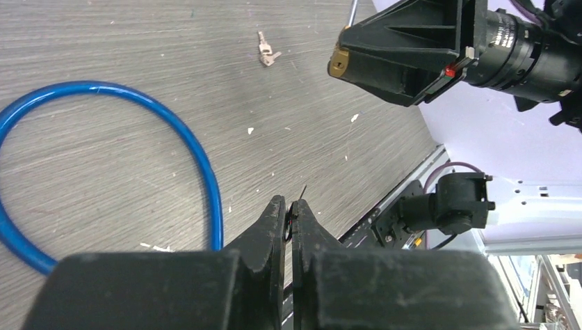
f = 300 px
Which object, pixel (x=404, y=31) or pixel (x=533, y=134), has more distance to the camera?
Pixel (x=533, y=134) is deeper.

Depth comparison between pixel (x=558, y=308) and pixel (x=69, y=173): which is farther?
It would be pixel (x=558, y=308).

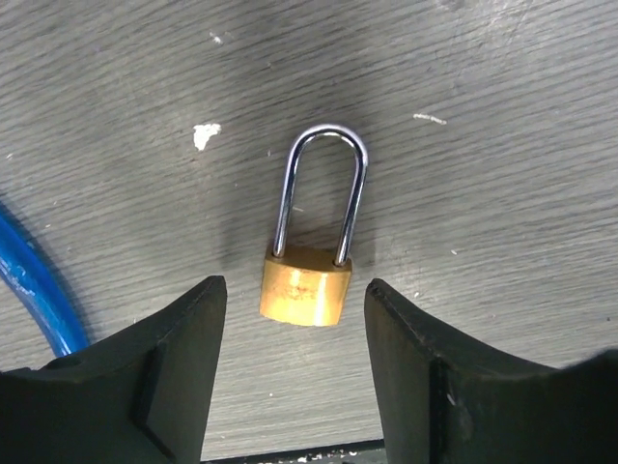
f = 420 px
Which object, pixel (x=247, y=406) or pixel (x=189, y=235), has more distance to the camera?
Pixel (x=247, y=406) is deeper.

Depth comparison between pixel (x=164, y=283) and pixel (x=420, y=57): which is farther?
It would be pixel (x=164, y=283).

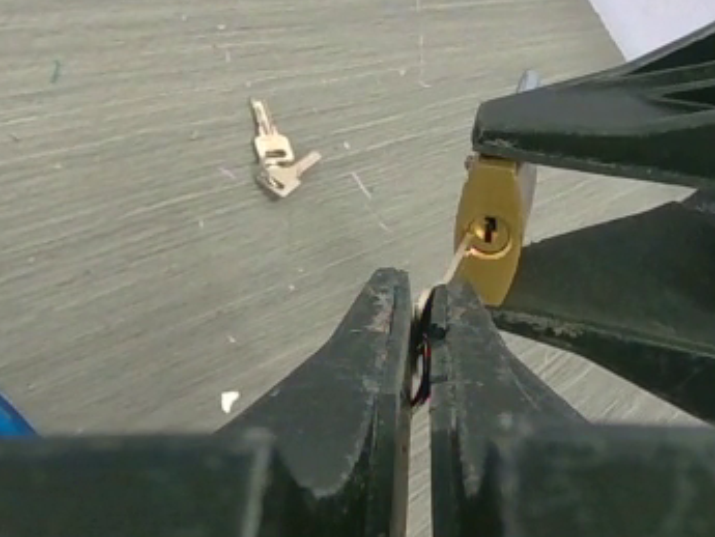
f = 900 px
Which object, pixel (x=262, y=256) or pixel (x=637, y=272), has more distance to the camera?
Pixel (x=262, y=256) is deeper.

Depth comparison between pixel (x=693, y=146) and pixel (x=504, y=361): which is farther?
It would be pixel (x=693, y=146).

